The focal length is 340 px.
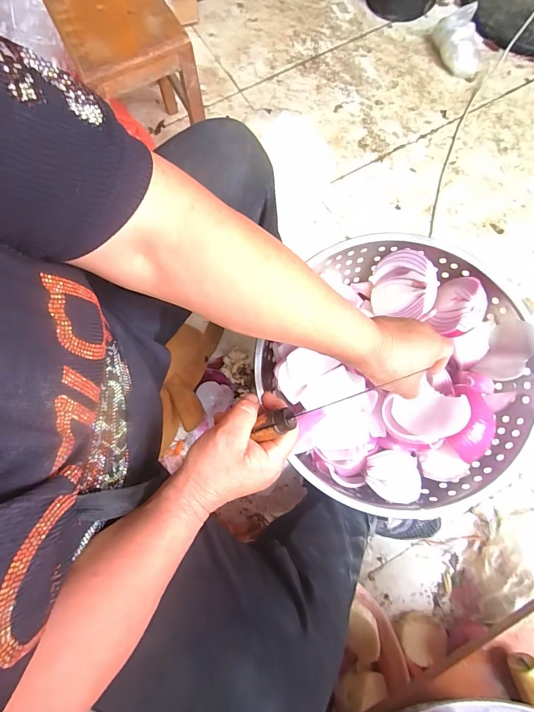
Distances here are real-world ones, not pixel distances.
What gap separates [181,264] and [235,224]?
4.5cm

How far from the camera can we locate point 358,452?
1.236 ft

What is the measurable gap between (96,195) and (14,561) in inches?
7.39

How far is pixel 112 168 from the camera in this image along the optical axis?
0.561 feet

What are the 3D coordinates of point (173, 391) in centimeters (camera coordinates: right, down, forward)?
(-15.4, 5.8, 53.9)

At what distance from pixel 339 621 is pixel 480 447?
0.245m

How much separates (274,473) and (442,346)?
0.671 feet

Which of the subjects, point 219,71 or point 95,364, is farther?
point 219,71

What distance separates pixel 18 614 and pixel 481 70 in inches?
57.89

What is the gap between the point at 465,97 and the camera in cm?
97.8

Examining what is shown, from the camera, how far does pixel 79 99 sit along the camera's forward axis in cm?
17.2

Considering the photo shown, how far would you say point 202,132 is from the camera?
0.331 metres

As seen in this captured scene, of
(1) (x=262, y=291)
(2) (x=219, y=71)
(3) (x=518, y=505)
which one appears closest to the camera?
(1) (x=262, y=291)

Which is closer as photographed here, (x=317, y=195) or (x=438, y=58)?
(x=317, y=195)

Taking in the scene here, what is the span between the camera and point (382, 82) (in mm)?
991

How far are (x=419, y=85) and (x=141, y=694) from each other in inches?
54.63

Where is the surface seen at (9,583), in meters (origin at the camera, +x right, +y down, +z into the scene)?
(-0.125, 0.110, 0.156)

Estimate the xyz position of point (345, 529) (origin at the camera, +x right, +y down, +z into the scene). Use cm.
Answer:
(11.1, 24.8, 48.5)

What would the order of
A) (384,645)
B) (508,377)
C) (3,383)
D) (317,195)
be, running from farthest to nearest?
(317,195)
(384,645)
(508,377)
(3,383)

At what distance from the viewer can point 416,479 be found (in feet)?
1.323

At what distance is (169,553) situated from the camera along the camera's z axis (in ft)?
0.872

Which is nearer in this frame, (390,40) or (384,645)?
(384,645)

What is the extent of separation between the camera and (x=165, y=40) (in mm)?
589
